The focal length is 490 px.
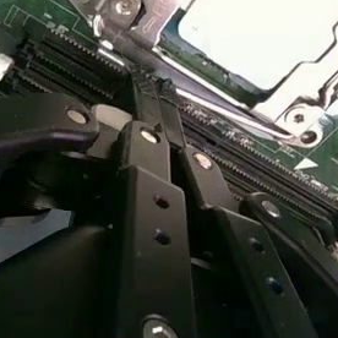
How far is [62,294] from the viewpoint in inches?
2.82

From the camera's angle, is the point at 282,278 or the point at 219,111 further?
the point at 219,111

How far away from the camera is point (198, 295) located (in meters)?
0.088

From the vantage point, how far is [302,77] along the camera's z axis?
157mm

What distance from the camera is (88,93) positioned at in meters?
0.158

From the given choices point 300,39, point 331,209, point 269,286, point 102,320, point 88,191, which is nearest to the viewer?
point 102,320

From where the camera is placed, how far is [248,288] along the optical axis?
0.279ft

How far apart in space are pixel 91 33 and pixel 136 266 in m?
0.096

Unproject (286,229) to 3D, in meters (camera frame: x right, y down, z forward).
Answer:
(0.026, 0.014, 0.117)

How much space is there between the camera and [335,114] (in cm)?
17.4

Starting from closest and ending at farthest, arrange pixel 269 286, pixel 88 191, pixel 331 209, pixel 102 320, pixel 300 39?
pixel 102 320
pixel 269 286
pixel 88 191
pixel 300 39
pixel 331 209

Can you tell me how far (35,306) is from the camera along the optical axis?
0.067 metres

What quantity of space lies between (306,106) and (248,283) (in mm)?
94

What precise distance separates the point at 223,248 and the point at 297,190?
0.101 meters

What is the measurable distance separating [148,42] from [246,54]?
0.099 feet

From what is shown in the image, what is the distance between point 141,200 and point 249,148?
0.097 meters

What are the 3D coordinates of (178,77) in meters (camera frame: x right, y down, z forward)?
(0.003, -0.030, 0.160)

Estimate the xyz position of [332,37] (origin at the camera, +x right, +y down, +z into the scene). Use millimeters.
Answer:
(49, -40, 150)

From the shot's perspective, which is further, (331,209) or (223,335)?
(331,209)

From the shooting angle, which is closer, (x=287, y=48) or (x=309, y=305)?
(x=309, y=305)

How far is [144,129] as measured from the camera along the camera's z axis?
0.402ft

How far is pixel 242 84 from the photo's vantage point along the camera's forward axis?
160mm

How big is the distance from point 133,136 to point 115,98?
0.048 metres
